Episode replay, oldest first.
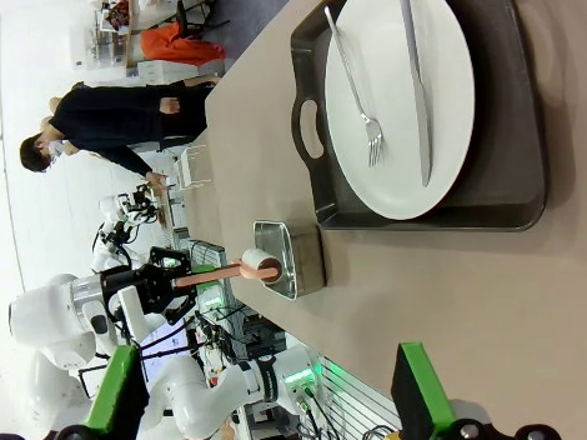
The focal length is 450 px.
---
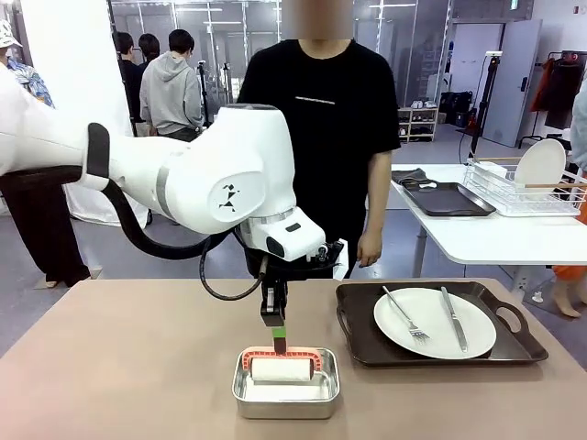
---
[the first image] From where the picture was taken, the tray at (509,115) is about 0.34 m away.
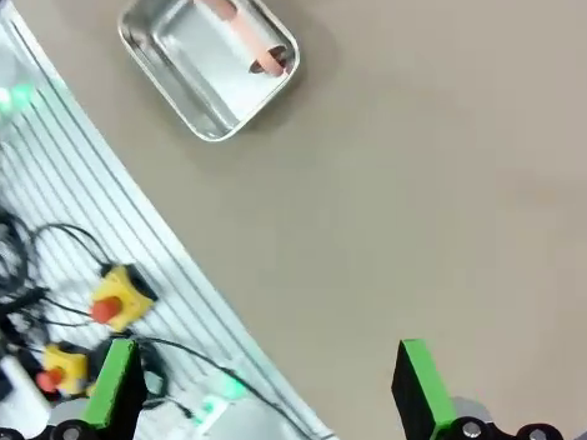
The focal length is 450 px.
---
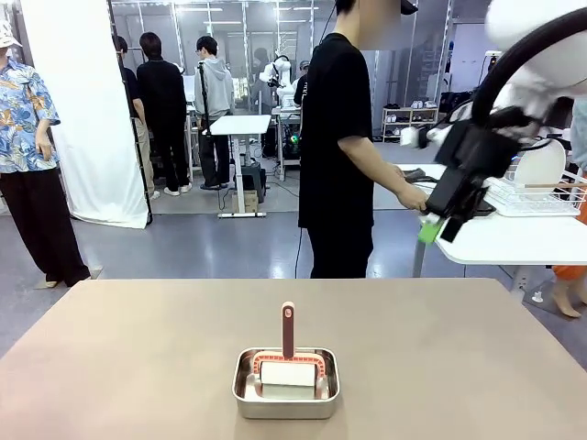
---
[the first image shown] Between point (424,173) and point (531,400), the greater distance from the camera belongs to point (424,173).
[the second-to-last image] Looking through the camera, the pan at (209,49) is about 0.45 m away.
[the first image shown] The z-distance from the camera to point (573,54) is 0.27 m.
